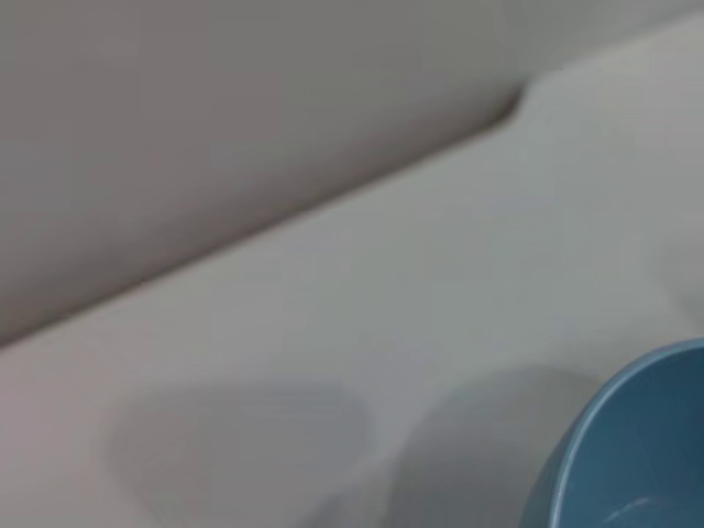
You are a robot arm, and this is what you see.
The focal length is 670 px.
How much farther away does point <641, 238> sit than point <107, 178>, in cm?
7.4 centimetres.
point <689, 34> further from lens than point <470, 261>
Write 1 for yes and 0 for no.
1
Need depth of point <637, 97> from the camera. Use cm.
42.0 centimetres.
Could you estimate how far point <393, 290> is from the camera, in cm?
32.2 centimetres.
